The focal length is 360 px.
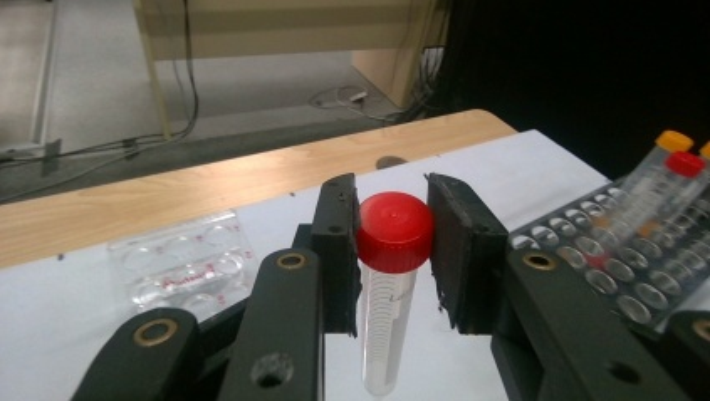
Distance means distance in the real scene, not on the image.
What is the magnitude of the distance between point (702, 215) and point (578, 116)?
2.676 feet

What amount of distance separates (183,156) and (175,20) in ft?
1.595

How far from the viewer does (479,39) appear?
1.323m

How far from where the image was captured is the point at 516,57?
1.214m

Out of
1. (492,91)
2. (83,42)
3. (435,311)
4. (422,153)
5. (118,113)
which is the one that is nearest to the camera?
(435,311)

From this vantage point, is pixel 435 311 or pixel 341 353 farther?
pixel 435 311

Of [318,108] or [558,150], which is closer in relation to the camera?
[558,150]

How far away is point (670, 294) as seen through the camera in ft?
0.824

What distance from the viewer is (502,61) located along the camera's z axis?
1.274m

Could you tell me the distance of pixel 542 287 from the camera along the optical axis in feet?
0.197

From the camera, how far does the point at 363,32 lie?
5.055 feet

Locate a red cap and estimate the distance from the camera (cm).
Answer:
[395, 232], 8.5 cm

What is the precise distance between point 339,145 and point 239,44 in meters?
1.068

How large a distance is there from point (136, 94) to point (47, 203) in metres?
1.629

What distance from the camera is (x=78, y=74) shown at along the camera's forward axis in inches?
69.34

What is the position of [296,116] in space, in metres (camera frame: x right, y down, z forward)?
(-0.282, -0.403, 1.743)

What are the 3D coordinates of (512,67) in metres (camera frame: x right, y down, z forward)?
(0.539, -0.453, 1.239)

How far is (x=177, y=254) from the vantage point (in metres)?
0.221
